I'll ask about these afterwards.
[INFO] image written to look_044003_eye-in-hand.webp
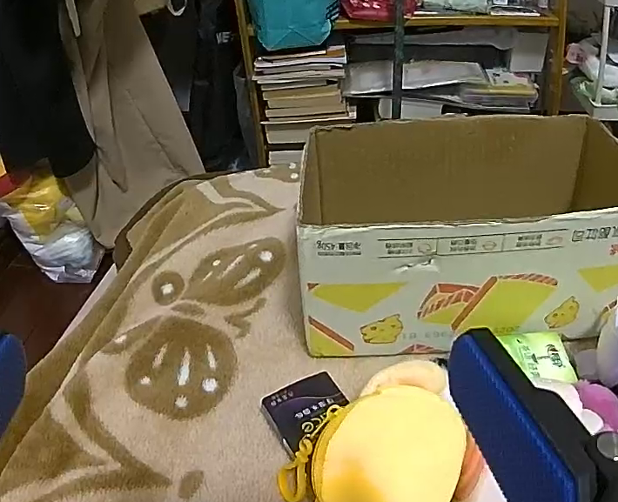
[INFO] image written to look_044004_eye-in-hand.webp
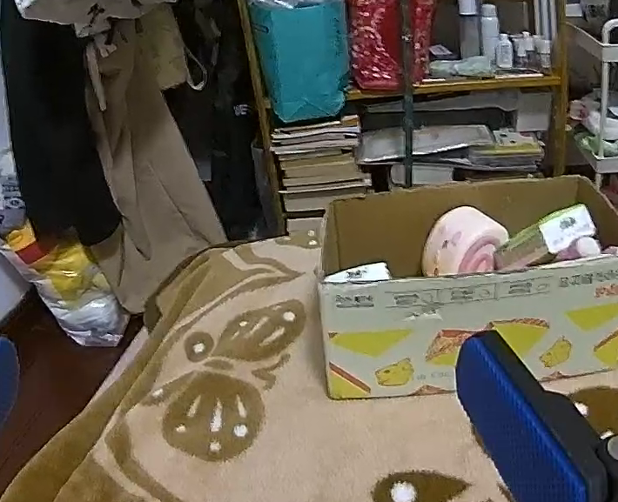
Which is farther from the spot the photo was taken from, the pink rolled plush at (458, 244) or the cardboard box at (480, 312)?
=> the pink rolled plush
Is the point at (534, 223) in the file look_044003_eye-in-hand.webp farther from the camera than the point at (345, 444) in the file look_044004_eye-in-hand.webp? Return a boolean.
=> false
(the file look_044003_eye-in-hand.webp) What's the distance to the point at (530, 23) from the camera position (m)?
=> 0.97 metres
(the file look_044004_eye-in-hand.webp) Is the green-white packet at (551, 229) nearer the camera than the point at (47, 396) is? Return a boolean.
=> true
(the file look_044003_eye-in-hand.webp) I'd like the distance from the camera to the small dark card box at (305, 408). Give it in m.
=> 0.32 metres
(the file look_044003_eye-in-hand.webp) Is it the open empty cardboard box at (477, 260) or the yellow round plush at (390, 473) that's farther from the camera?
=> the open empty cardboard box
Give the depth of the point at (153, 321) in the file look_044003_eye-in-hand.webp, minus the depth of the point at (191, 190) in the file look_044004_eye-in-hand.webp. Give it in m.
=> -0.71 metres
